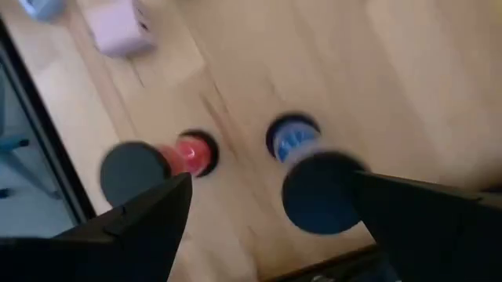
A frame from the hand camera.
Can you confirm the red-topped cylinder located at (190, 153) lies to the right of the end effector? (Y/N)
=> N
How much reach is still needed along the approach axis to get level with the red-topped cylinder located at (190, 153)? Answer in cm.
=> It's 9.0 cm.
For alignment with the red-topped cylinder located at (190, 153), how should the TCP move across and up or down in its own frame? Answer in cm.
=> Move 5.8 cm to the left and 2.5 cm down.
